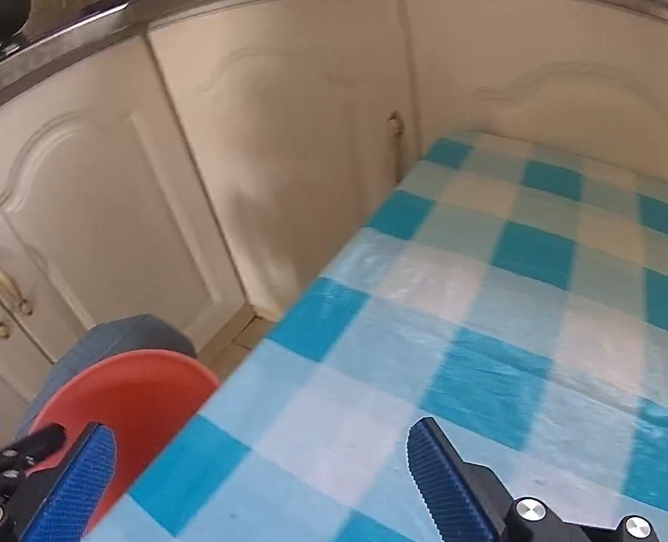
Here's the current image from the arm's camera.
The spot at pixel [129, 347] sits 41.9 centimeters from the camera.
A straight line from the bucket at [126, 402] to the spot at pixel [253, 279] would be 53.8 centimeters long.
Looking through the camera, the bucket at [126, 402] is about 35.7 centimeters away.
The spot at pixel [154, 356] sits 33.7 centimeters from the camera.
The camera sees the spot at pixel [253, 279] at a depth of 88.4 centimeters.
